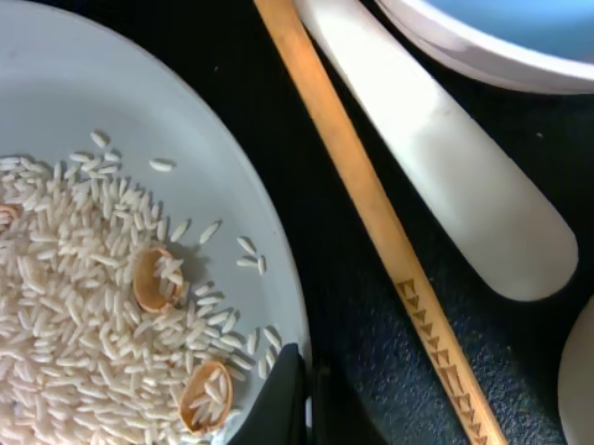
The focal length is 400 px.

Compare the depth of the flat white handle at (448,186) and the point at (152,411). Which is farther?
the point at (152,411)
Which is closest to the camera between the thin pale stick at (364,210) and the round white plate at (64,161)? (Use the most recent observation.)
the thin pale stick
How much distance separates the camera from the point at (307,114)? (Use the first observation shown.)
roughly 107 millimetres
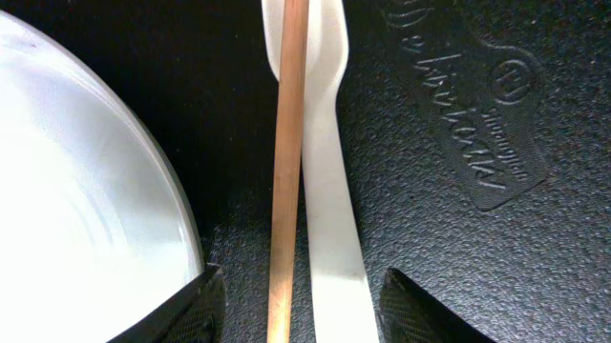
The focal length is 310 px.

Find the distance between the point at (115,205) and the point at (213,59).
roughly 64 millimetres
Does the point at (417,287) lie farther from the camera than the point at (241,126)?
no
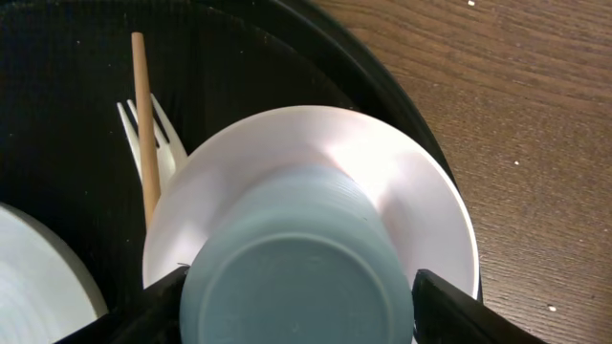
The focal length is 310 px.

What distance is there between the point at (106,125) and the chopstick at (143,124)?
roughly 34 millimetres
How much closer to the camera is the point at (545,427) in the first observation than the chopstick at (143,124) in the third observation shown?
46 millimetres
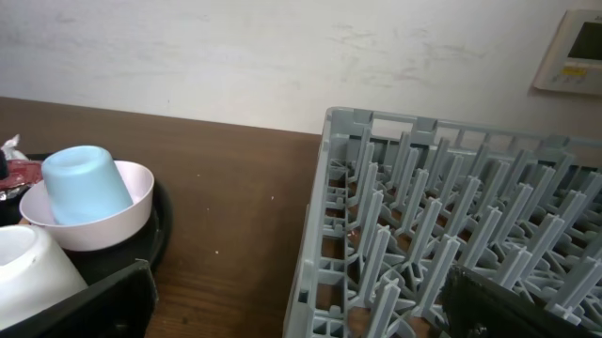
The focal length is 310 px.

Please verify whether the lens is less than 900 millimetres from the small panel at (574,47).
yes
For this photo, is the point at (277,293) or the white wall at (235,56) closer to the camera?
the point at (277,293)
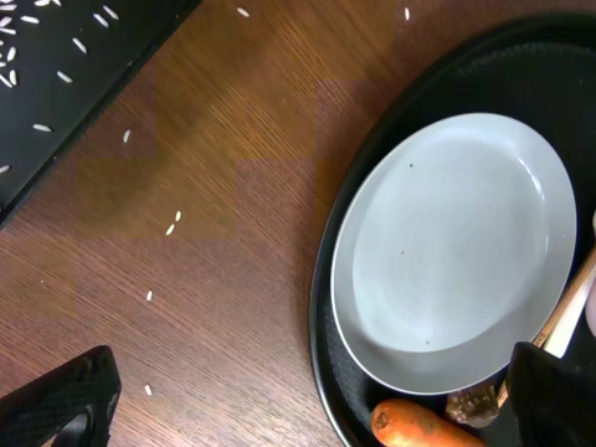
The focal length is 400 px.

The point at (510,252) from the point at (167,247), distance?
roughly 236 millimetres
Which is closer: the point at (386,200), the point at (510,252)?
the point at (386,200)
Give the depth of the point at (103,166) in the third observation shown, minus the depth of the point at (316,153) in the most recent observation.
-76 millimetres
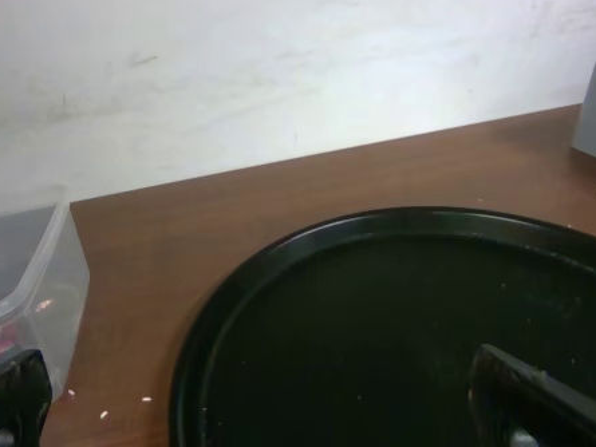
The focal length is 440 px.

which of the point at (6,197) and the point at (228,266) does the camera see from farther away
the point at (6,197)
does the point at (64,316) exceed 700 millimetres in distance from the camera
no
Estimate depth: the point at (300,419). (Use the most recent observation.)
roughly 272 millimetres
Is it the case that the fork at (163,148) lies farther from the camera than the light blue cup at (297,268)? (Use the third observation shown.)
yes
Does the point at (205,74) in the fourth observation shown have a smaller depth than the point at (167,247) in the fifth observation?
no
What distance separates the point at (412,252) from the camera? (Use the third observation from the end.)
roughly 306 millimetres
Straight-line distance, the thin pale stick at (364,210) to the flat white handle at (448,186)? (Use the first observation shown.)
roughly 20 millimetres
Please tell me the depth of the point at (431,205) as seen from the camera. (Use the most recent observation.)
roughly 443 millimetres
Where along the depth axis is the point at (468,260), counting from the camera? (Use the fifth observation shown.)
roughly 277 millimetres
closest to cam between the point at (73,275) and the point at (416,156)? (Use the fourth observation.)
the point at (73,275)
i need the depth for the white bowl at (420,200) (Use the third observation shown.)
roughly 115 millimetres
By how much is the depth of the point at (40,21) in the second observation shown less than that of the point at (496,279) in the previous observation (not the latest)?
177 millimetres
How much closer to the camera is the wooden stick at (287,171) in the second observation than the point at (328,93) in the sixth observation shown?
504 millimetres
